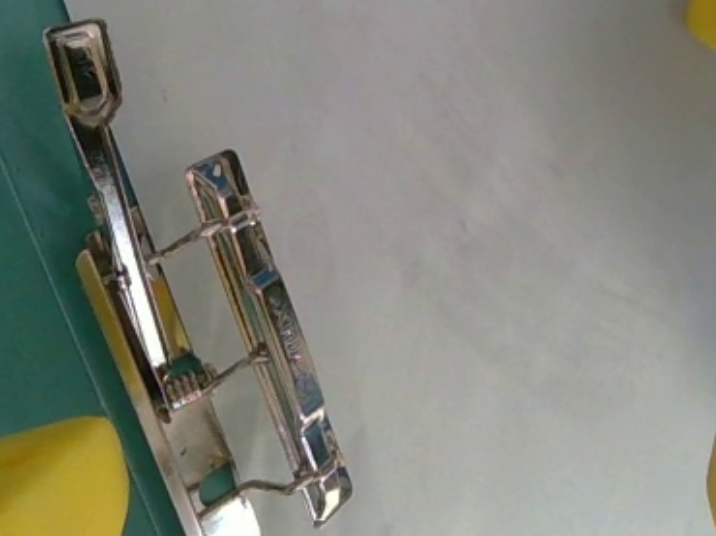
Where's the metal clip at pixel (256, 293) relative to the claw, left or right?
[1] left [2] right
1
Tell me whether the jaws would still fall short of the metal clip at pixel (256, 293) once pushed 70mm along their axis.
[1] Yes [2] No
2
